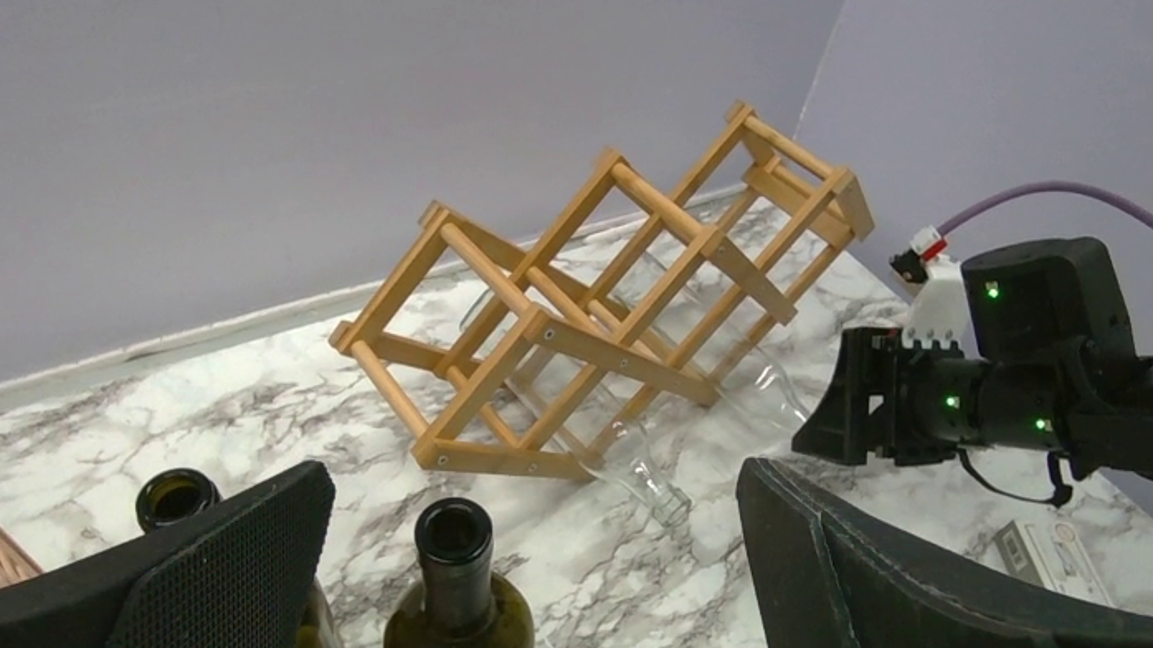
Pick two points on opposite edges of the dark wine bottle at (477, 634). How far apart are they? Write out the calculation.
Actual size ≈ 7.0 cm
Endpoints: (385, 634), (534, 634)
Size in the image = 534 − 385 = 149 px
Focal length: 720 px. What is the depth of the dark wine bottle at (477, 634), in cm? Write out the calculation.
Distance = focal length × actual size / size in the image = 720 × 7.0 / 149 = 33.8 cm
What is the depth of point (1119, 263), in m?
0.681
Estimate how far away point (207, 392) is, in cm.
65.3
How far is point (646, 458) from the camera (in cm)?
64.2
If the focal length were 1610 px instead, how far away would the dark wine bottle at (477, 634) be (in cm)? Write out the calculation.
Distance = focal length × actual size / size in the image = 1610 × 7.0 / 149 = 75.6 cm
